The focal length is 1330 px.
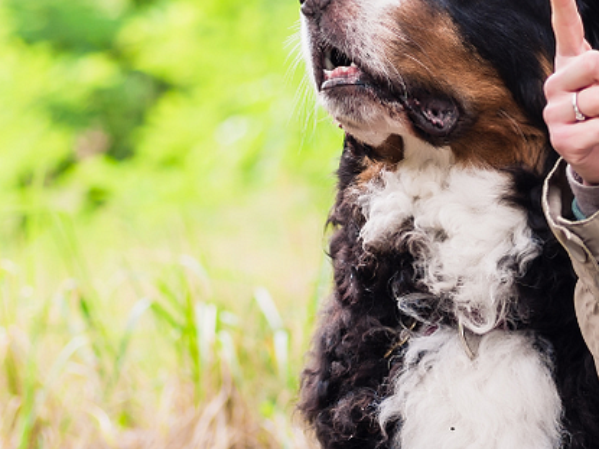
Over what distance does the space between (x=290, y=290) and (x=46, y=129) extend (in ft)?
26.4

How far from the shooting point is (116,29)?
52.7ft

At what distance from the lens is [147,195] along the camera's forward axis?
9.45m

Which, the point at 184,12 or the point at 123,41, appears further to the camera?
the point at 123,41

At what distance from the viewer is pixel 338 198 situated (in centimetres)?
215

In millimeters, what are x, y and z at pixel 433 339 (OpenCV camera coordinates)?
(201, 171, 1961)

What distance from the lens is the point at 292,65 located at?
2.20 metres

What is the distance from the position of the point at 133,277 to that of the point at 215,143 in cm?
615

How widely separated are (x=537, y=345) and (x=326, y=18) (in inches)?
22.4

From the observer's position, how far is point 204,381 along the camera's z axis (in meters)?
3.34

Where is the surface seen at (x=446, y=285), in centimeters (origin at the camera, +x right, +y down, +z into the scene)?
(22, 9, 195)

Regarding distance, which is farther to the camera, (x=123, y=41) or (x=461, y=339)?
(x=123, y=41)

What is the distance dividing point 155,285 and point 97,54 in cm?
1141

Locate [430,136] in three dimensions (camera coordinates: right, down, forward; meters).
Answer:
(0.20, -0.13, 1.97)

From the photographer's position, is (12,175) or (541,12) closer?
(541,12)

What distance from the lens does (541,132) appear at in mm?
2000

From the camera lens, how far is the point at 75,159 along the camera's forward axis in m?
13.1

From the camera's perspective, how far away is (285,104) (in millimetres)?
6461

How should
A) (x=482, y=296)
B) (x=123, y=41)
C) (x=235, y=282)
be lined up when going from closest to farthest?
(x=482, y=296) → (x=235, y=282) → (x=123, y=41)

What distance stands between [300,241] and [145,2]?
1253cm

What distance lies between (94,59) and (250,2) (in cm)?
291

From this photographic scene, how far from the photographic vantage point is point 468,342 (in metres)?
1.94

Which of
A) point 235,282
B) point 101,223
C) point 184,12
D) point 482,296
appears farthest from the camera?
point 184,12
